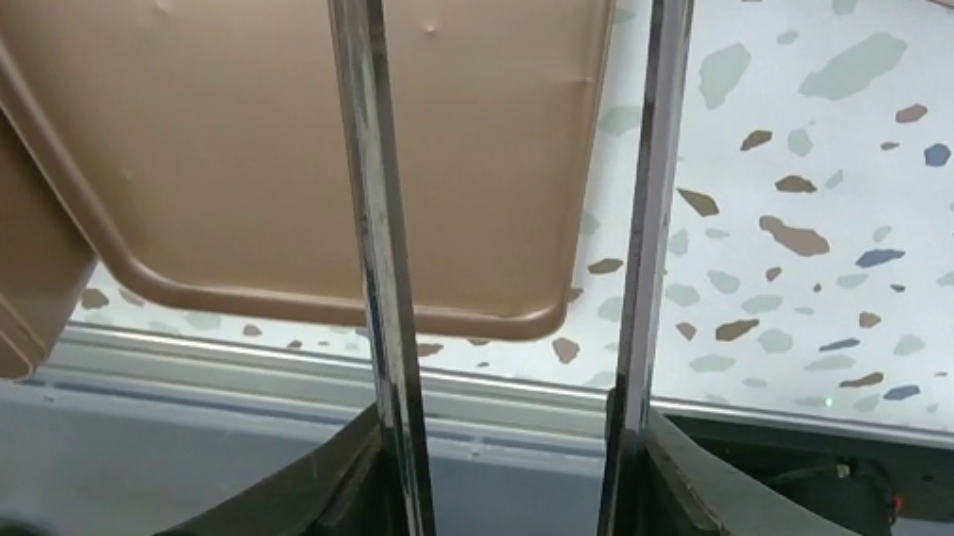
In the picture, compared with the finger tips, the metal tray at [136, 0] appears higher.
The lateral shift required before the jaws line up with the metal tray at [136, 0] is 10.6 cm to the left.
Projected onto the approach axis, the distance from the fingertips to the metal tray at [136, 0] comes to 11.8 cm.
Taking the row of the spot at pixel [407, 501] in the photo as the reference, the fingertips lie above it.
